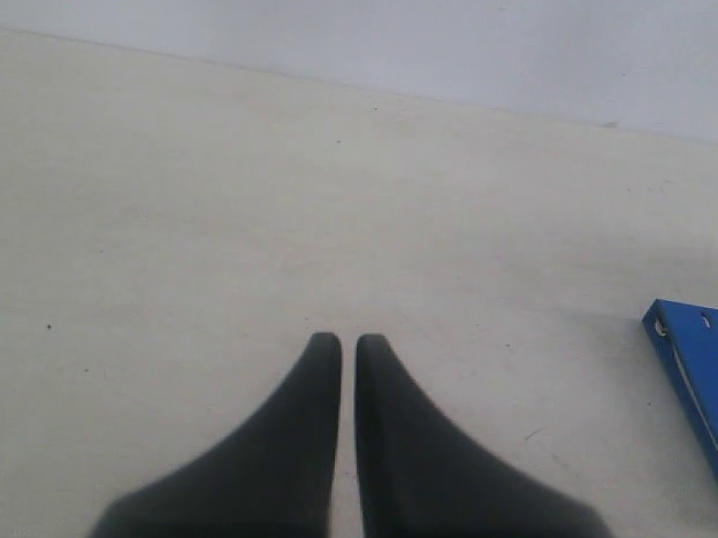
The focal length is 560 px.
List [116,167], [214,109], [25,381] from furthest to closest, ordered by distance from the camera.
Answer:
1. [214,109]
2. [116,167]
3. [25,381]

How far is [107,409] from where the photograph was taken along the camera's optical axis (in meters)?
0.290

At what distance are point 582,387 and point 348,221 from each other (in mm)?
206

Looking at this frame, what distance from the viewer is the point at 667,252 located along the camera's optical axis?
1.637 feet

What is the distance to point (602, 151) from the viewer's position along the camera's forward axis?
0.636 m

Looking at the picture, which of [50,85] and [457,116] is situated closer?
[50,85]

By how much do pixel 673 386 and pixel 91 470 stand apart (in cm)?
34.0

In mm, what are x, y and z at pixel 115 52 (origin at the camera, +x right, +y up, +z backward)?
(-263, 235, -608)

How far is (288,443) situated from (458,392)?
0.278m

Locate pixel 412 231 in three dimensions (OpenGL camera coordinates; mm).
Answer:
(43, 30, -453)

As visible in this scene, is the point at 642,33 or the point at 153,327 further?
the point at 642,33

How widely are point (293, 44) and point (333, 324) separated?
0.383 metres

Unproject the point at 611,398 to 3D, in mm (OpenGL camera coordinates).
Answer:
(156, -80, -358)

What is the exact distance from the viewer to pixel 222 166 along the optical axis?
1.564ft

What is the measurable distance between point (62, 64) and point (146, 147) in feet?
0.579

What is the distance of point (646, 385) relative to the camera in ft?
1.221

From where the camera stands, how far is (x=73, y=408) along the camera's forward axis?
28.7 cm

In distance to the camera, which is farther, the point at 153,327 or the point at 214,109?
the point at 214,109

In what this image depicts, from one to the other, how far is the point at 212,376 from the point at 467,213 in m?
0.269

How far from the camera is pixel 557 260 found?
0.459 metres

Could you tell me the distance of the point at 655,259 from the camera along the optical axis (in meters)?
0.487

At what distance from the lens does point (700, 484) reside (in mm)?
320

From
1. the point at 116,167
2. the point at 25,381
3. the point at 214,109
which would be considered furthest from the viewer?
the point at 214,109
